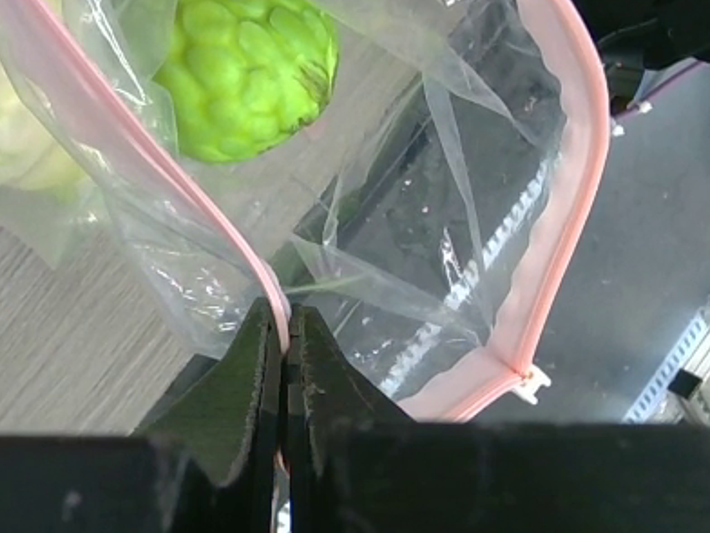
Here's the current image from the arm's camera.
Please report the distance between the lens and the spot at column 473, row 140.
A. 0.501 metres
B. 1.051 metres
A.

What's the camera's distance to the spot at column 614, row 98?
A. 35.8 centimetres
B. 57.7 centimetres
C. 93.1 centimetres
B.

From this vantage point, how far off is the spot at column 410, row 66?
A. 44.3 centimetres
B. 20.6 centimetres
A.

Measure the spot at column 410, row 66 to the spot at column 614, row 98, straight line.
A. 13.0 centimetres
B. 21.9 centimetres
B.

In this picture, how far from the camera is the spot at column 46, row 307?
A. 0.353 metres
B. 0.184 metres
A.

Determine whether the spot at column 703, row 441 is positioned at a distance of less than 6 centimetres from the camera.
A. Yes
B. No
A.

